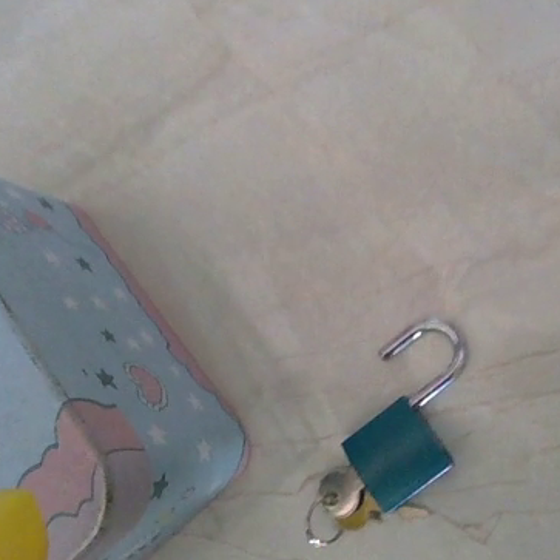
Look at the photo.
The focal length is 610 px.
<question>Do we move right or left to line up with the padlock at <398, 452>?</question>
<answer>right</answer>
<question>From the fingertips, how far forward (along the gripper axis) is the padlock at <398, 452>? A rough figure will do.</question>
<answer>68 millimetres</answer>
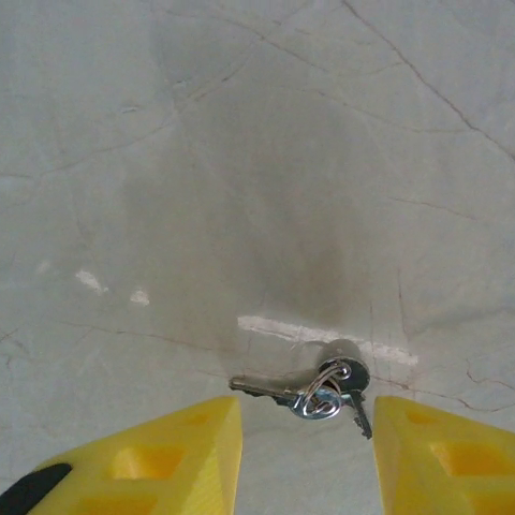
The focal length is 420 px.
<question>From the fingertips, how far forward (along the gripper axis) is the key at <310, 393>? A rough figure will do.</question>
<answer>19 millimetres</answer>
